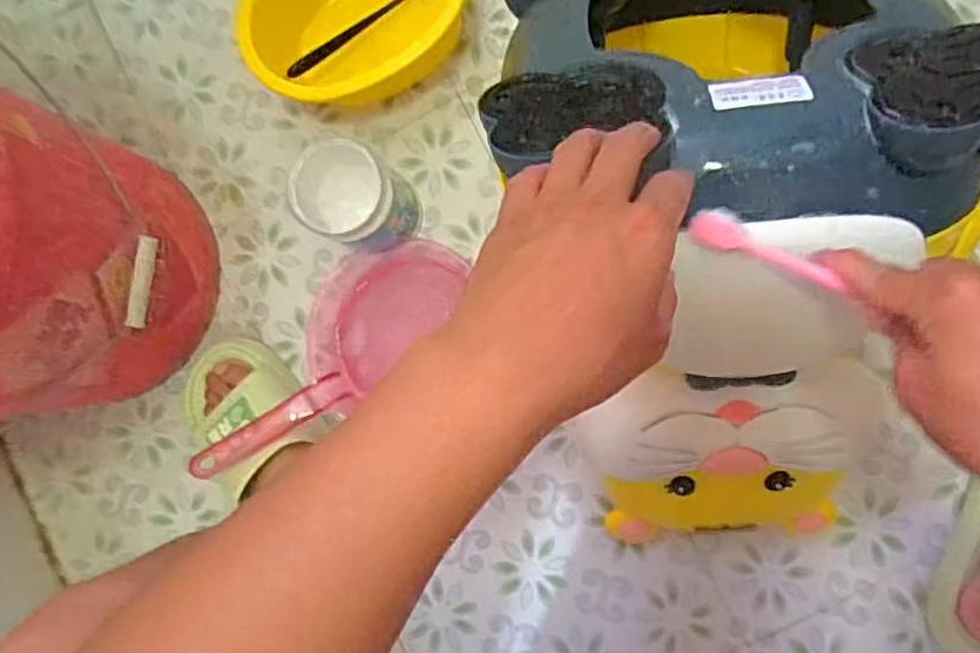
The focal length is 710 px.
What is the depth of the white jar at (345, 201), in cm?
64.1
